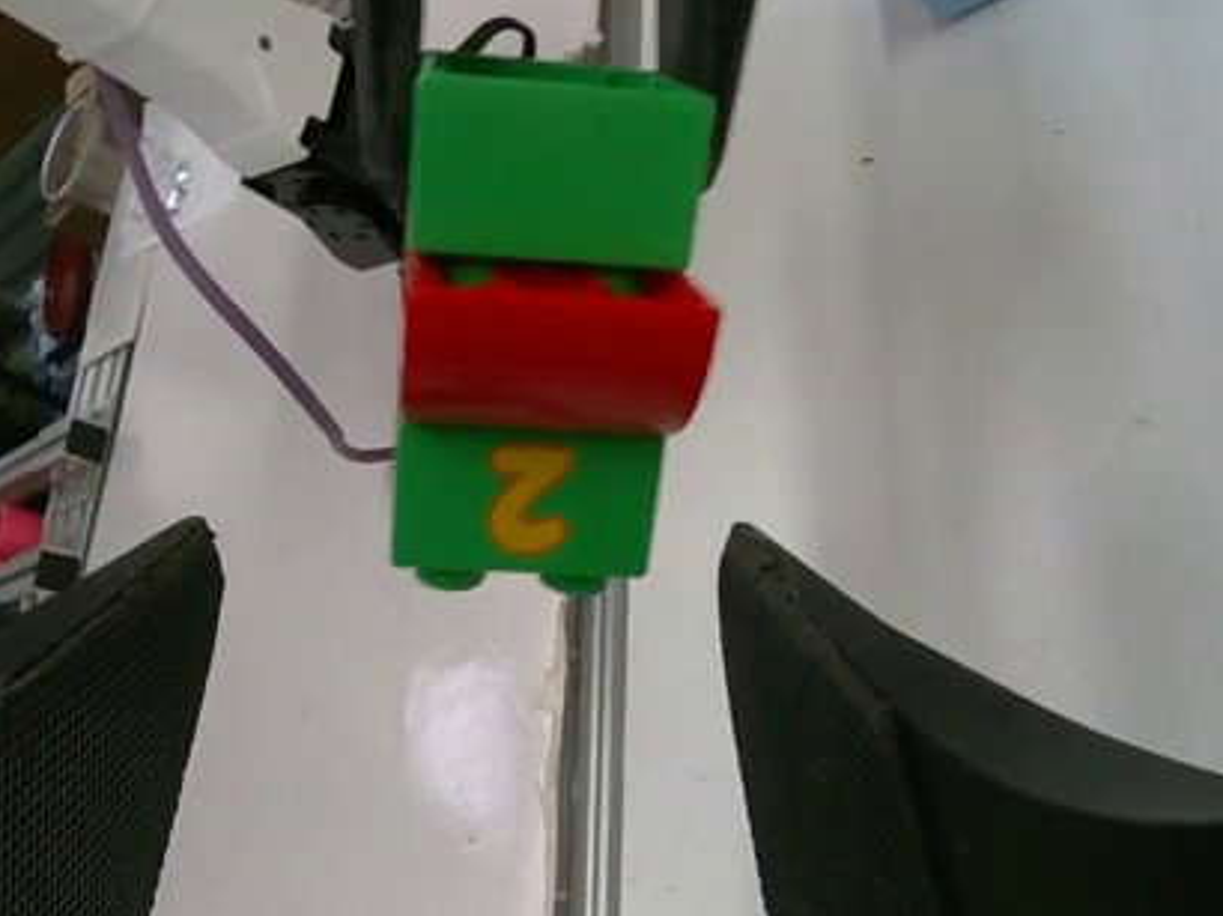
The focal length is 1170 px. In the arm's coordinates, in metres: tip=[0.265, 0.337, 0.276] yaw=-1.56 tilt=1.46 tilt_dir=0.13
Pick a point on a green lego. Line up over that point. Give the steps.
Green lego: pixel (571, 162)
Going straight down, the gripper lands at: (467, 547)
Gap right in the image ~ 0.038 m
Gap up in the image ~ 0.027 m
Image right, in the arm's axes = (cos(yaw), sin(yaw)) = (cos(-1.56), sin(-1.56)) = (0.011, -1.000)
Image up, in the arm's axes = (-sin(yaw), cos(yaw)) = (1.000, 0.011)
Move = gap right * image right + gap up * image up = 0.038 * (0.011, -1.000) + 0.027 * (1.000, 0.011) = (0.027, -0.038) m
Target = tip + move = (0.265, 0.337) + (0.027, -0.038) = (0.292, 0.299) m
Length of the move = sqrt(0.027**2 + (-0.038)**2) = 0.047 m
Already lined up (within 0.02 m)? 0.047 >= 0.02, so no
